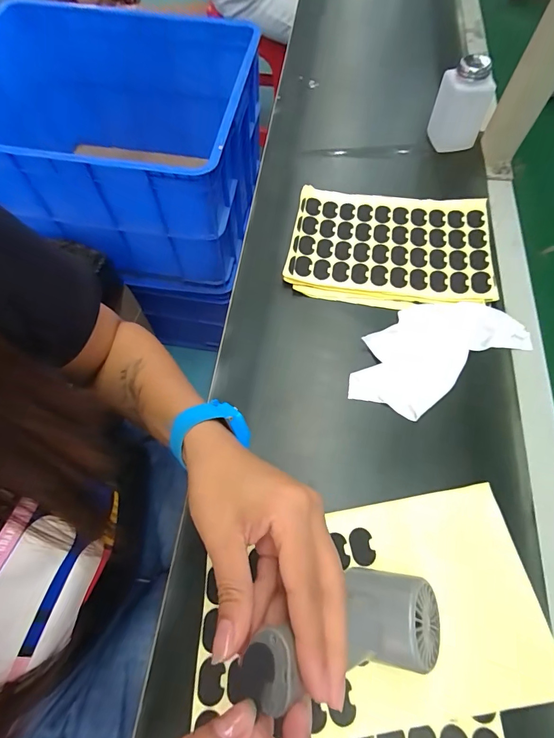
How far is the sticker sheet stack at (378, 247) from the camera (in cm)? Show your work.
Edges: (289, 245), (492, 260)
True span: about 24.5 cm
Apparent span = sqrt((492 - 289)^2 + (260 - 245)^2) = 204 px
Focal length: about 380 px
Distance = focal length * true span / apparent span = 380 * 24.5 / 204 = 45.6 cm
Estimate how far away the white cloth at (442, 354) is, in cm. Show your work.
Edges: (351, 399), (496, 309)
True span: about 17.5 cm
Apparent span = sqrt((496 - 351)^2 + (399 - 309)^2) = 171 px
Distance = focal length * true span / apparent span = 380 * 17.5 / 171 = 38.9 cm
